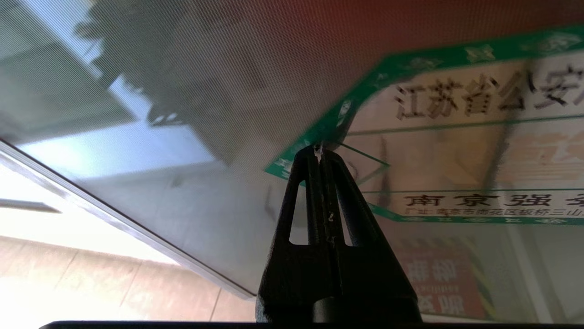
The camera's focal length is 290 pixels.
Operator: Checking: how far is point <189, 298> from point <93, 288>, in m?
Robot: approx. 0.7 m
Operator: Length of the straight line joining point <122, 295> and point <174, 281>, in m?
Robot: approx. 0.3 m
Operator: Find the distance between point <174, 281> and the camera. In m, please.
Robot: approx. 1.5 m
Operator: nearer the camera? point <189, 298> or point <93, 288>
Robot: point <189, 298>
